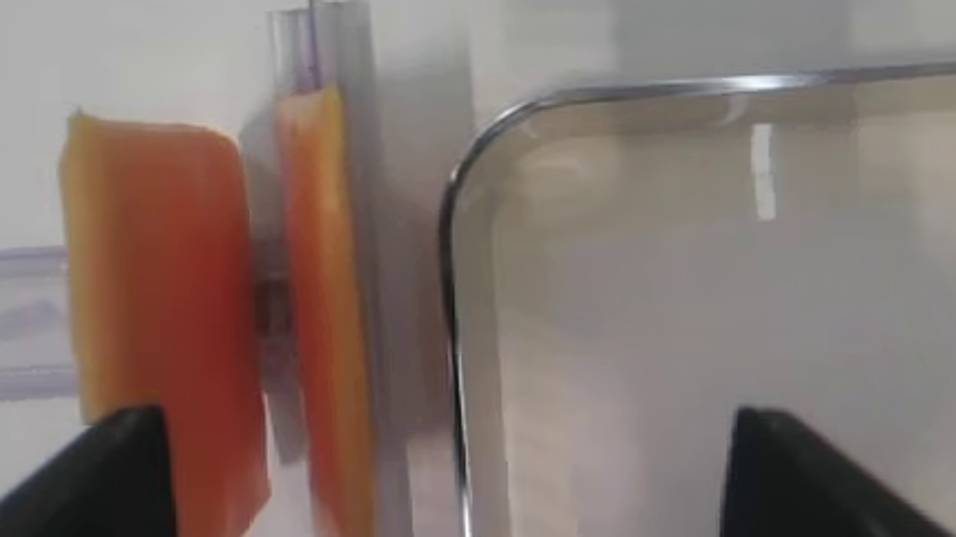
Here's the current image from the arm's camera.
- L/R of the outer cheese slice at (159,315) w.r.t. gripper: Left.
- L/R of the tray at (792,384) w.r.t. gripper: Right.
- forward fingertip travel left to the outer cheese slice at (159,315): 5 centimeters.
